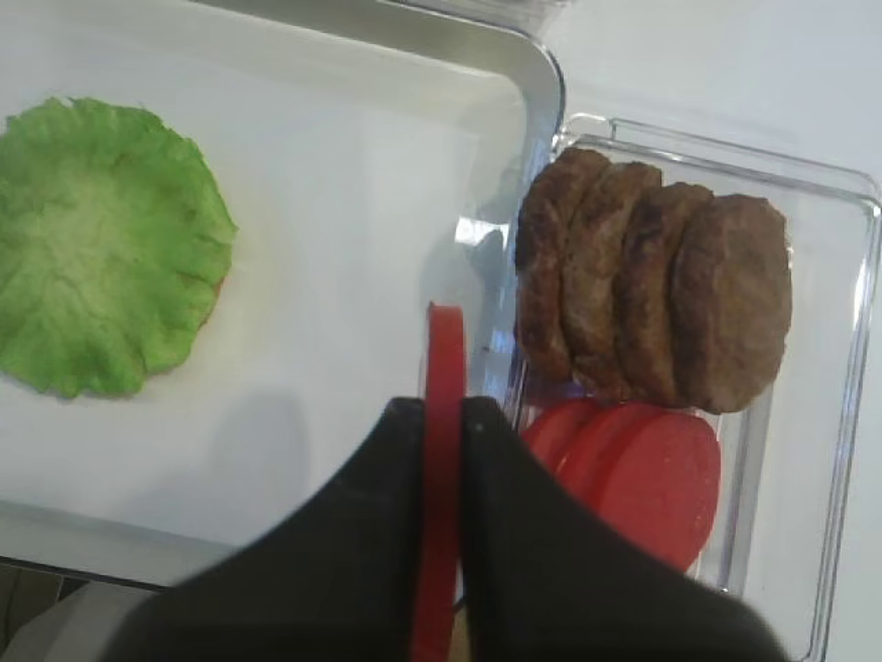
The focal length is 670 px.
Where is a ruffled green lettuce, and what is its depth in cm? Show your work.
Pixel: (117, 231)
Edge pixels: (117, 106), (117, 395)
Span in the image = 395 - 106 = 289 px
True span: about 11.6 cm
Depth = focal length * true span / span in the image = 670 * 11.6 / 289 = 26.9 cm
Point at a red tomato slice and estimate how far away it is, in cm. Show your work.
Pixel: (549, 437)
Edge pixels: (543, 414), (575, 438)
Span in the image = sqrt((575 - 543)^2 + (438 - 414)^2) = 40 px
True span: about 1.5 cm
Depth = focal length * true span / span in the image = 670 * 1.5 / 40 = 25.1 cm
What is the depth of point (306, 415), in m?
0.293
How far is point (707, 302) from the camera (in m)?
0.246
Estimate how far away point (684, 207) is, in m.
0.253
